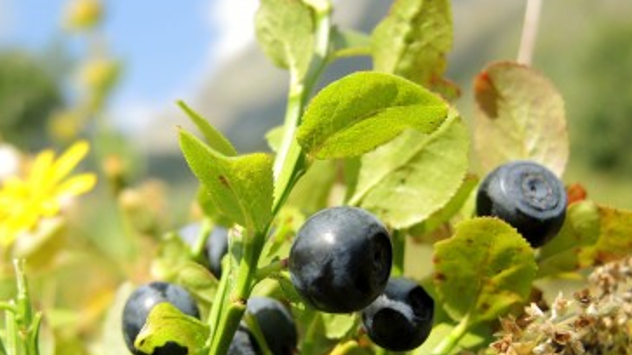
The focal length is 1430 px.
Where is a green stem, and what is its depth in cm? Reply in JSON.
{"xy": [439, 352], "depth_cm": 12.5}
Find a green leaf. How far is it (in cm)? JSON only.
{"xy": [366, 115], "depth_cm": 10.9}
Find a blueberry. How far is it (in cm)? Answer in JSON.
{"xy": [340, 260], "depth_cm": 10.8}
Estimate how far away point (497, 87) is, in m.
0.135
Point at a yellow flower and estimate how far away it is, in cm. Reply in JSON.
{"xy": [33, 197], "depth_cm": 16.0}
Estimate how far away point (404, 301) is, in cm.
11.7
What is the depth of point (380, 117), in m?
0.109
